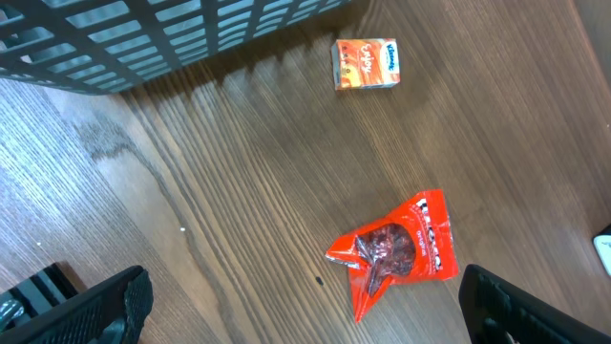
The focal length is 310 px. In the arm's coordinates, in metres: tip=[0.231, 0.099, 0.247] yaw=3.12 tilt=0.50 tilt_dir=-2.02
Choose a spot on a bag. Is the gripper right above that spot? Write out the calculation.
Bag: at (397, 251)
Going straight down, the gripper lands at: (253, 202)
Gap right in the image ≈ 0.154 m
Gap up in the image ≈ -0.053 m
Image right, in the arm's axes = (cos(yaw), sin(yaw)) = (cos(3.12), sin(3.12)) = (-1.000, 0.022)
Image up, in the arm's axes = (-sin(yaw), cos(yaw)) = (-0.022, -1.000)
Move = gap right * image right + gap up * image up = 0.154 * (-1.000, 0.022) + (-0.053) * (-0.022, -1.000) = (-0.153, 0.056) m
New position = tip + move = (0.231, 0.099) + (-0.153, 0.056) = (0.078, 0.155) m
Distance to move = sqrt((-0.153)^2 + 0.056^2) = 0.163 m
Lined up (within 0.02 m)? 0.163 >= 0.02, so no
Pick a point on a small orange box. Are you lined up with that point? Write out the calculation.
Small orange box: at (366, 57)
Going straight down, the gripper lands at: (253, 202)
Gap right in the image ≈ 0.122 m
Gap up in the image ≈ 0.163 m
Image right, in the arm's axes = (cos(yaw), sin(yaw)) = (cos(3.12), sin(3.12)) = (-1.000, 0.022)
Image up, in the arm's axes = (-sin(yaw), cos(yaw)) = (-0.022, -1.000)
Move = gap right * image right + gap up * image up = 0.122 * (-1.000, 0.022) + 0.163 * (-0.022, -1.000) = (-0.126, -0.160) m
New position = tip + move = (0.231, 0.099) + (-0.126, -0.160) = (0.105, -0.061) m
Distance to move = sqrt((-0.126)^2 + (-0.160)^2) = 0.204 m
Lined up (within 0.02 m)? 0.204 >= 0.02, so no
